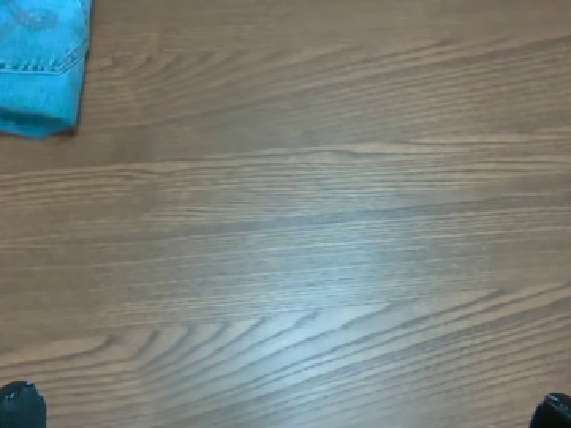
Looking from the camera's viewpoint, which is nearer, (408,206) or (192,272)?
(192,272)

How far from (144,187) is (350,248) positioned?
7.99 inches

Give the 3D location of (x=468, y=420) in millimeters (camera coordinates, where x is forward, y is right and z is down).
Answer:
(437, 159, 180)

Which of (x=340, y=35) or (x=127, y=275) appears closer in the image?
(x=127, y=275)

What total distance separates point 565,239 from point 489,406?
185 mm

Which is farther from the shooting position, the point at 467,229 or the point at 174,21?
the point at 174,21

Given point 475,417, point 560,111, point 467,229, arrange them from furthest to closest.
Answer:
point 560,111
point 467,229
point 475,417

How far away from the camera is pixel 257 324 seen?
17.83 inches

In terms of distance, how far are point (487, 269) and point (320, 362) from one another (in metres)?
0.18

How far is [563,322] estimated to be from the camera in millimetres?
474

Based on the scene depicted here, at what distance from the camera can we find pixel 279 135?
0.52 m

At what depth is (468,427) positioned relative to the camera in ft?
1.43

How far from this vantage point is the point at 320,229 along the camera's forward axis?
48.8 centimetres

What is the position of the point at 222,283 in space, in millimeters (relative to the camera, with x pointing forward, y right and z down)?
(464, -57, 63)

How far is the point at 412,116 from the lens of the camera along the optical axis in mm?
539

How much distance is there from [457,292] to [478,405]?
0.10m

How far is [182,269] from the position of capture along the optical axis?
1.526ft

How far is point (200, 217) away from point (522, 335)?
31.9 centimetres

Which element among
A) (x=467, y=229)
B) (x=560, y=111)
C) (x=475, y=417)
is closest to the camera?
(x=475, y=417)

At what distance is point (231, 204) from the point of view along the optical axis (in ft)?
1.61

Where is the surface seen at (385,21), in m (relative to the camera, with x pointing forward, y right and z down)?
(0.579, 0.111, -0.215)

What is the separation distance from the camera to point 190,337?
1.460ft

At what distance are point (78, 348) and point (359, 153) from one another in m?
0.32
